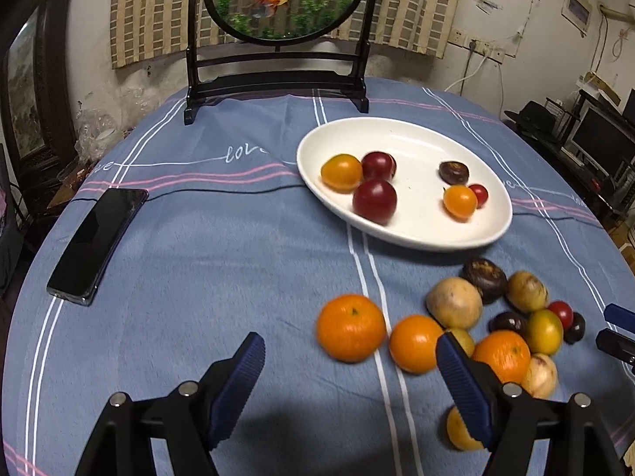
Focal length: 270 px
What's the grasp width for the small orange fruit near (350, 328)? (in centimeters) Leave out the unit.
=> 4.2
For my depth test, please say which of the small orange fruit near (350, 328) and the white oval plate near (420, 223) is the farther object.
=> white oval plate
